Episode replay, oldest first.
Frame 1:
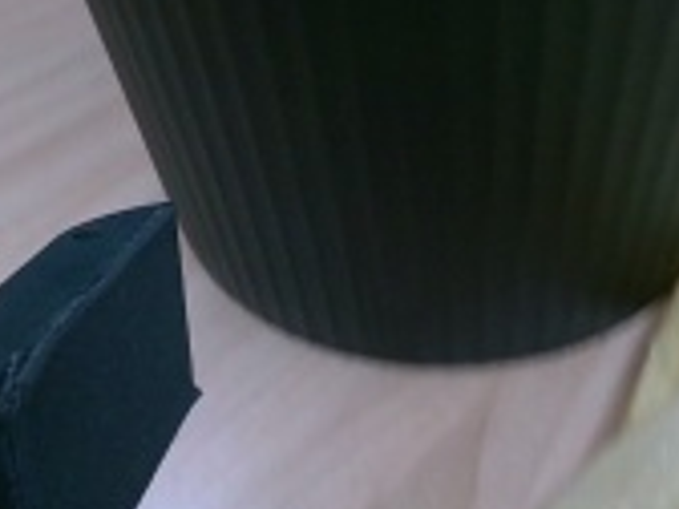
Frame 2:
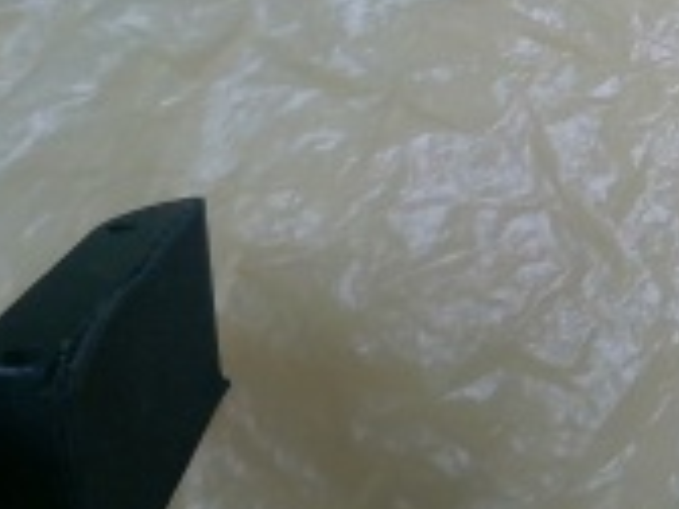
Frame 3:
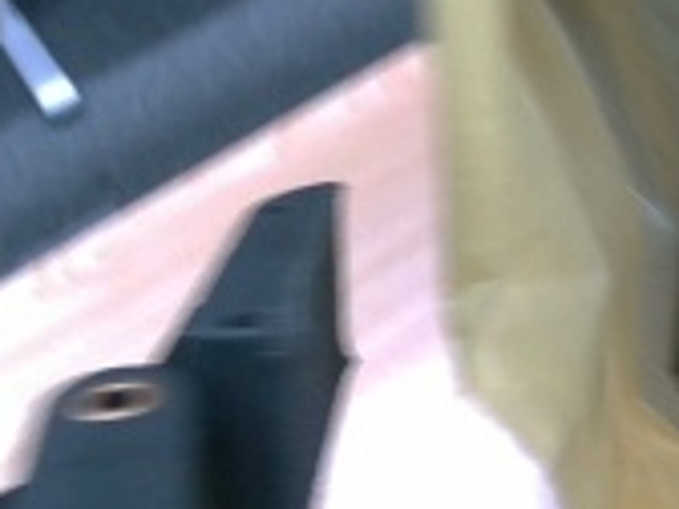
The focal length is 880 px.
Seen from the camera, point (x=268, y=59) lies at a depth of 1643 mm.
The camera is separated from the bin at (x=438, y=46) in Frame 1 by 173 mm.
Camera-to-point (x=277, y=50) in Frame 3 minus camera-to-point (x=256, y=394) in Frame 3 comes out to 1577 mm.
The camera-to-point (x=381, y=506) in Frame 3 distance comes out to 284 mm.
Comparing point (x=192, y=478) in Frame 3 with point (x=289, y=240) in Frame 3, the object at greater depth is point (x=289, y=240) in Frame 3.
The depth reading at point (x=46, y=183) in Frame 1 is 330 mm.
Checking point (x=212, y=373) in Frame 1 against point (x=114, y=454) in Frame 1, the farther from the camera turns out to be point (x=212, y=373) in Frame 1.
